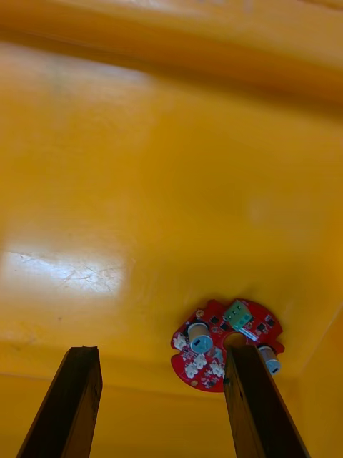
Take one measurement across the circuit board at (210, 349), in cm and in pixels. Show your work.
Physical span ≈ 8.8 cm
Endpoints: (176, 372), (269, 311)
Span in pixels = √((269 − 176)² + (372 − 311)²) = 111 px
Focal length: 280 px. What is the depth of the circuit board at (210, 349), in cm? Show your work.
Distance = focal length × physical span / span in pixels = 280 × 8.8 / 111 = 22.2 cm
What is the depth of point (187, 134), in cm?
16.2
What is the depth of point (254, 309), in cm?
21.3
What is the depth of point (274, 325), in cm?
21.7
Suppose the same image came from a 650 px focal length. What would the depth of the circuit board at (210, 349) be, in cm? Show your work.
Distance = focal length × physical span / span in pixels = 650 × 8.8 / 111 = 51.5 cm
